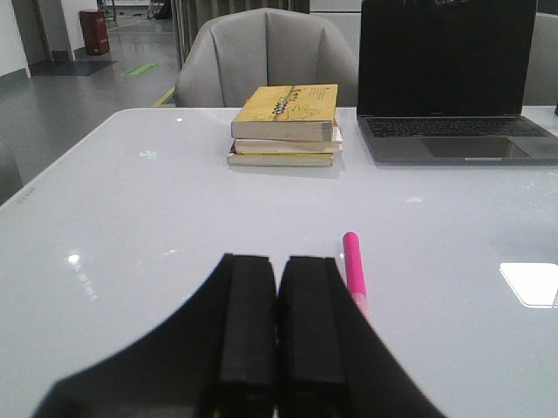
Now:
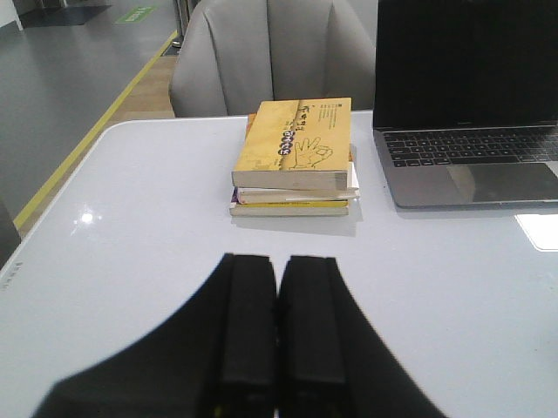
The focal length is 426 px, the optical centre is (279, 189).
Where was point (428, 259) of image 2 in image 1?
[401, 192]
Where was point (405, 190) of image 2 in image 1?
[383, 151]
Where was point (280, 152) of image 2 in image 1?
[274, 112]
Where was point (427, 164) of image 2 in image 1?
[403, 136]
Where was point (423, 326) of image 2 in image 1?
[394, 230]
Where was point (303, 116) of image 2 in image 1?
[295, 94]
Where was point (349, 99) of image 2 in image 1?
[335, 85]
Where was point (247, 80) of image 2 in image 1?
[245, 91]
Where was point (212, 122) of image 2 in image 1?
[213, 111]
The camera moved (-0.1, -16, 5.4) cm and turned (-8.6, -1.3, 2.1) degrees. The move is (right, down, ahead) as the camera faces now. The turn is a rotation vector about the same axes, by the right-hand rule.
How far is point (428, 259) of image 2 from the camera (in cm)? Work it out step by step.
Match in image 1: (401, 192)
Lens distortion: small
Without the rotation = (401, 192) rotated by (8.6, 1.3, -2.1) degrees = (412, 123)
Parallax in y = 123 − 259 = -136 px
Pixels from centre = 123 − 189 = -66 px
Depth = (focal length × move down − pixels from centre × move ahead) / parallax = (426 × (-16) − (-66) × 5.4) / (-136) = (-6816 − (-356.4)) / (-136) = -6459.6 / (-136) = 47.5 cm
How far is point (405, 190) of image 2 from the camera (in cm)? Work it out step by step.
Match in image 1: (383, 151)
Lens distortion: small
Without the rotation = (383, 151) rotated by (8.6, 1.3, -2.1) degrees = (393, 81)
Parallax in y = 81 − 190 = -109 px
Pixels from centre = 81 − 189 = -108 px
Depth = (focal length × move down − pixels from centre × move ahead) / parallax = (426 × (-16) − (-108) × 5.4) / (-109) = (-6816 − (-583.2)) / (-109) = -6232.8 / (-109) = 57.2 cm
